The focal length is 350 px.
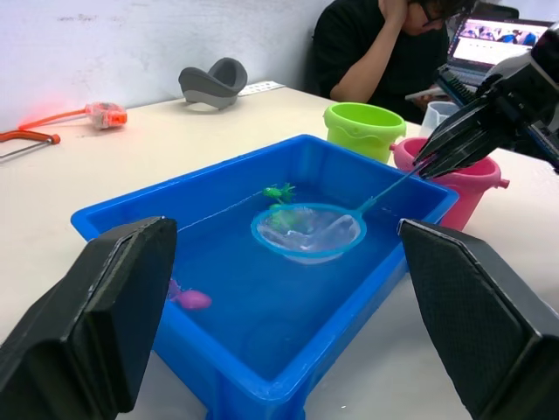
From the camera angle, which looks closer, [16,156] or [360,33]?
[16,156]

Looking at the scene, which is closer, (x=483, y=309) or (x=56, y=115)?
(x=483, y=309)

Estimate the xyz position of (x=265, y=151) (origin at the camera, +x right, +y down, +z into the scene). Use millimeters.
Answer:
(-12, -64, 384)

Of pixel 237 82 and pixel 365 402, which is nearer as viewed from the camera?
pixel 365 402

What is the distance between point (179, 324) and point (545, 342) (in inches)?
6.19

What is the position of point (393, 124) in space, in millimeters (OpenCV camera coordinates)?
(171, -122, 493)

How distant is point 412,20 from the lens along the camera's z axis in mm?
887

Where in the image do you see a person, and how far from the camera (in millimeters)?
[384, 52], 931 millimeters

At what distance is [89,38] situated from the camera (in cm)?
61.0

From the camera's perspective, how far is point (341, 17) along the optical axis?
3.142 feet

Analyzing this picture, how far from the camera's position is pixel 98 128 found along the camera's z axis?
1.969 feet

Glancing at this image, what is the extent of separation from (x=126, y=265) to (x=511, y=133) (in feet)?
0.866

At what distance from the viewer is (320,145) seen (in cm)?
40.8

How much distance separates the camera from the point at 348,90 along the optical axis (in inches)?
38.67

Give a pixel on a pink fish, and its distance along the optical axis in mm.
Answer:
[193, 300], 255 mm

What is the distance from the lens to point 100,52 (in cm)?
63.3

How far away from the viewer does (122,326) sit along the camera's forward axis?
61 millimetres

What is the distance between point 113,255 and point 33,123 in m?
0.656

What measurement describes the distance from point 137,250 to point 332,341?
0.441 ft
